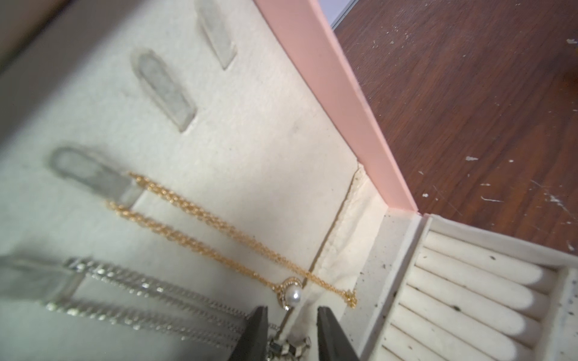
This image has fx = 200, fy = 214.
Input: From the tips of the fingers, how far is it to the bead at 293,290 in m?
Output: around 0.008 m
